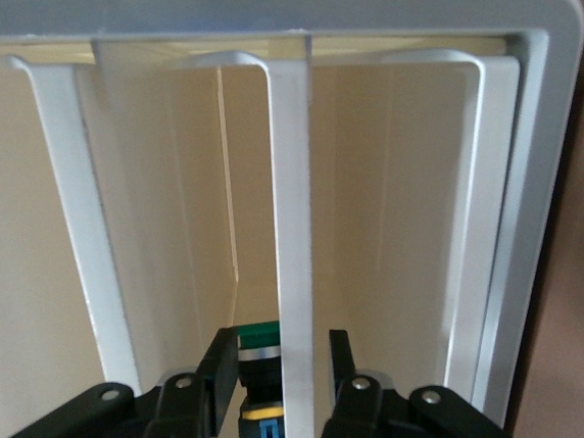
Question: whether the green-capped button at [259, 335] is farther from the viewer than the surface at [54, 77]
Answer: yep

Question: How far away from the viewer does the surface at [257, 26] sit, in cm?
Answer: Roughly 10.4 cm.

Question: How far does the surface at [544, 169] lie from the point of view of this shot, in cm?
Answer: Estimated at 12.8 cm.

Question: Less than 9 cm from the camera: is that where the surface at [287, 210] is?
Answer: nope

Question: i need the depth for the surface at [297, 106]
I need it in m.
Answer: Its depth is about 0.121 m.

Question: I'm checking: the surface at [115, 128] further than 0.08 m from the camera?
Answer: yep

